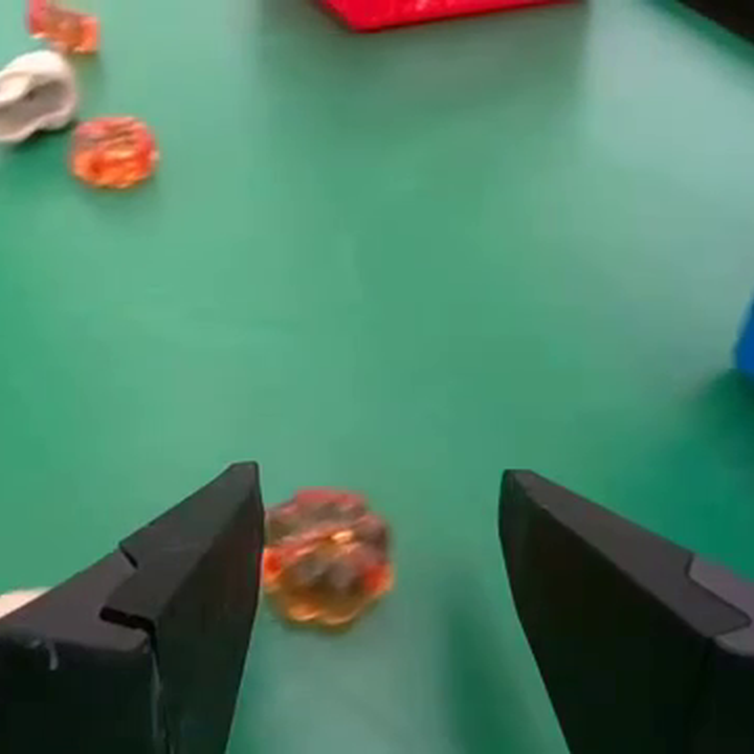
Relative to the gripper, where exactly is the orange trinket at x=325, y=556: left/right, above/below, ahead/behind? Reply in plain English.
The TCP reaches the orange trinket at x=325, y=556 after a tool-frame translation of 1.0 centimeters to the left, 1.2 centimeters down and 0.1 centimeters forward.

